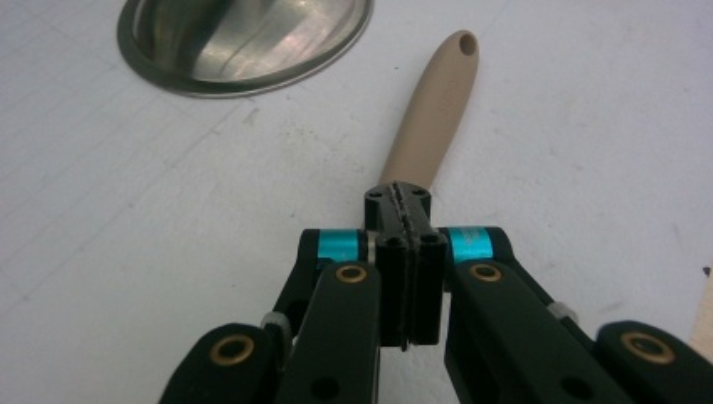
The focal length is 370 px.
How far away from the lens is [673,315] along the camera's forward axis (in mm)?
120

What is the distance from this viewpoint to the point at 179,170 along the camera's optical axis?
0.160 meters

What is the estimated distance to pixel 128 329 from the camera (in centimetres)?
12.8

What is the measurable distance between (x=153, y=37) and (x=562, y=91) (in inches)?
8.38

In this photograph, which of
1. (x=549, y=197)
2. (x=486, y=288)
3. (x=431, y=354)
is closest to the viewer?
(x=486, y=288)

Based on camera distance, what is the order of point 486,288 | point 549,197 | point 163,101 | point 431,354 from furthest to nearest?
1. point 163,101
2. point 549,197
3. point 431,354
4. point 486,288

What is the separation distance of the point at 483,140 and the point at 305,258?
110 millimetres

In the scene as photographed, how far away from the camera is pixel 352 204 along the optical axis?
147 mm

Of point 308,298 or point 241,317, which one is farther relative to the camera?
point 241,317

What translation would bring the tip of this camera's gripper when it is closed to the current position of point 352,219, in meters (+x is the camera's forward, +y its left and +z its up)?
(0.031, 0.010, -0.001)

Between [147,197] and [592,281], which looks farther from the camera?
[147,197]

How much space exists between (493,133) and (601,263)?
0.216ft

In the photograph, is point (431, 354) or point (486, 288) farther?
point (431, 354)

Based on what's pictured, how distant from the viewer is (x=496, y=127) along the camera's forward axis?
162 mm

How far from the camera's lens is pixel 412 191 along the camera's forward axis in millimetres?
97

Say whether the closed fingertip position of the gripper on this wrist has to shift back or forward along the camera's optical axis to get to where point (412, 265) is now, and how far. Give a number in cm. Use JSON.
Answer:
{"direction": "back", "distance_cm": 3.7}

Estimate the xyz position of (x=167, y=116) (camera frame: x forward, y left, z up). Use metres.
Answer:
(0.175, 0.091, 0.041)

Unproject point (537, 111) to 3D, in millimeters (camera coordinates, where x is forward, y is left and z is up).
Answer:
(165, -82, 40)

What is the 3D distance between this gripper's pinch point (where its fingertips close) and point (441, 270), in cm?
4.0

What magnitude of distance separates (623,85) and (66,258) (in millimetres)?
252

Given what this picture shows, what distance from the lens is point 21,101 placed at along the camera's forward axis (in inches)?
7.26

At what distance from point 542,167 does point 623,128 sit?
0.043 metres

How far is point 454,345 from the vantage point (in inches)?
2.74

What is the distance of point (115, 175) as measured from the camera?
0.160 meters

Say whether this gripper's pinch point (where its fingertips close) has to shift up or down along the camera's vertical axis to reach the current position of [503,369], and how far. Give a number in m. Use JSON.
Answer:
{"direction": "down", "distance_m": 0.017}

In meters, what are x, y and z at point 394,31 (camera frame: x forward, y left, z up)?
(0.198, -0.021, 0.092)

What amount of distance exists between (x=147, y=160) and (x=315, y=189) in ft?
0.259
